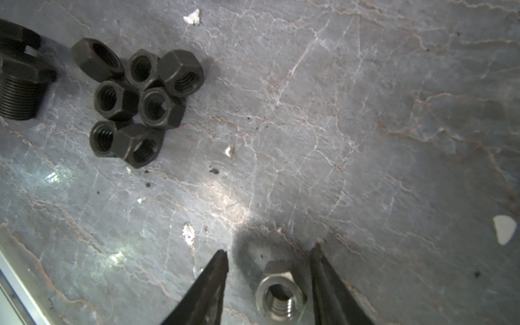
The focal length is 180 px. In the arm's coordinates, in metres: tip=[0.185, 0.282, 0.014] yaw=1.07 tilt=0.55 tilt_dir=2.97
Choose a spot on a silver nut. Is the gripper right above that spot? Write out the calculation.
Silver nut: pixel (280, 296)
Going straight down, the gripper lands at: (266, 258)
Offset right in the picture ~ 0.008 m
Offset up in the picture ~ -0.019 m
Picture right, in the arm's axes = (cos(yaw), sin(yaw)) = (cos(1.07), sin(1.07)) = (0.480, 0.877)
Picture up, in the arm's axes = (-sin(yaw), cos(yaw)) = (-0.877, 0.480)
Move = offset right * picture right + offset up * picture up = 0.008 * (0.480, 0.877) + (-0.019) * (-0.877, 0.480) = (0.021, -0.002) m
New position = tip + move = (0.185, 0.282) + (0.021, -0.002) = (0.206, 0.280) m
Length of the move = sqrt(0.021**2 + (-0.002)**2) = 0.021 m
Lined up (within 0.02 m)? 0.021 >= 0.02, so no
